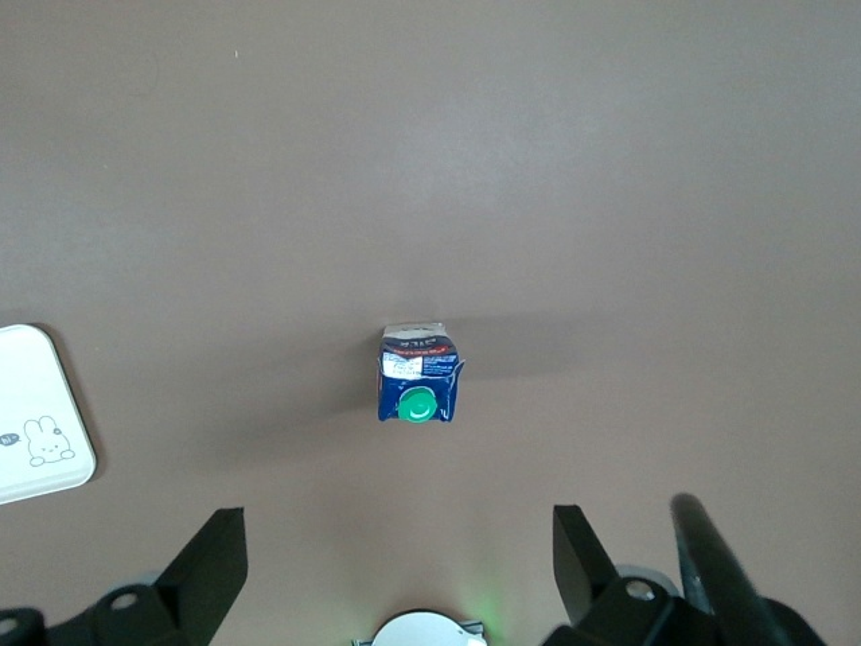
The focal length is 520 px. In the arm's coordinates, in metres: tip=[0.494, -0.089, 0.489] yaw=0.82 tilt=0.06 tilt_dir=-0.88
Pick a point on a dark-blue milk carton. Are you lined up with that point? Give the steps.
Dark-blue milk carton: at (420, 362)
Where the gripper would land: (423, 304)
Offset right in the picture ≈ 0.000 m
Offset up in the picture ≈ -0.025 m
Picture right, in the arm's axes = (cos(yaw), sin(yaw)) = (cos(0.82), sin(0.82)) = (0.682, 0.731)
Picture up, in the arm's axes = (-sin(yaw), cos(yaw)) = (-0.731, 0.682)
Move = offset right × picture right + offset up × picture up = 0.000 × (0.682, 0.731) + (-0.025) × (-0.731, 0.682) = (0.018, -0.017) m
New position = tip + move = (0.494, -0.089) + (0.018, -0.017) = (0.512, -0.106) m
Distance to move = √(0.018² + (-0.017)²) = 0.025 m
Lined up (within 0.02 m)? 0.025 ≥ 0.02, so no
